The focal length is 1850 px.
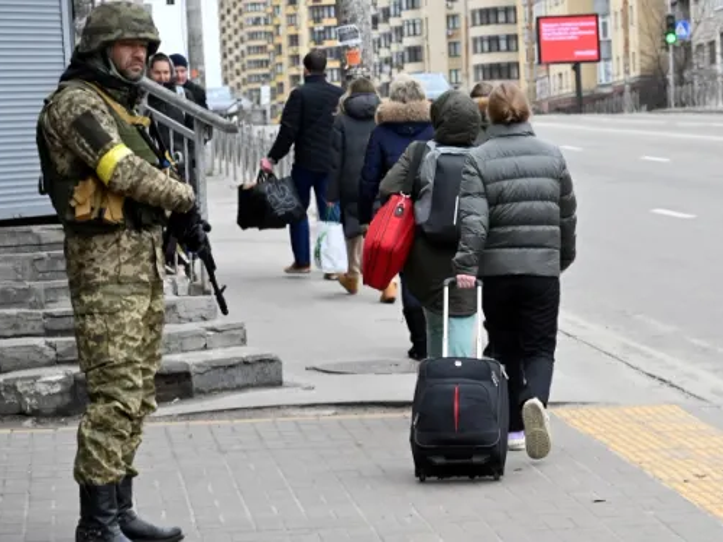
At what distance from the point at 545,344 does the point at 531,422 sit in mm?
471

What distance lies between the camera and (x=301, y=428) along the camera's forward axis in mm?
9117

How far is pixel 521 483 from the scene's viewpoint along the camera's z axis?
25.2ft

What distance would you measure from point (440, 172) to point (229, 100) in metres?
64.0

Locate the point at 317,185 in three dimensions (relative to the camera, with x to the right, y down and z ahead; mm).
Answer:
(-377, -730, 15805)

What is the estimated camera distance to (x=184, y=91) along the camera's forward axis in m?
14.8

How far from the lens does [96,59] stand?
638 cm

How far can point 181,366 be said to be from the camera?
32.1 ft

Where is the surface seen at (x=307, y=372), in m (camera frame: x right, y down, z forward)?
(-0.32, 0.60, 10.90)

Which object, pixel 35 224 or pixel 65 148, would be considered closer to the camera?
pixel 65 148

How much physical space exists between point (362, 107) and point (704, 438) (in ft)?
19.9

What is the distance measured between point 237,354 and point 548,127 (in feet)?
135

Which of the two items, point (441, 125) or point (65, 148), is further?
point (441, 125)

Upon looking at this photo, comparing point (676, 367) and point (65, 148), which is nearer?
point (65, 148)

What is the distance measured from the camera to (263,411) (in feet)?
31.4

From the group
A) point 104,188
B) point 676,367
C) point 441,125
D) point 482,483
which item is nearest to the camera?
point 104,188

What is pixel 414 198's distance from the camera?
9.14m

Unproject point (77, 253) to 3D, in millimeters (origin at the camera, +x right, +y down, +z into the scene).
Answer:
(-988, -60, 6430)

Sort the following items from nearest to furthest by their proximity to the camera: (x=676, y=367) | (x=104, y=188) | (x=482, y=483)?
(x=104, y=188)
(x=482, y=483)
(x=676, y=367)

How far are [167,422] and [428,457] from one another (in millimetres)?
2046

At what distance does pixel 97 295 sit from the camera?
20.9 feet

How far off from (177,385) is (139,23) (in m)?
3.82

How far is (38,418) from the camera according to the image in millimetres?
9431
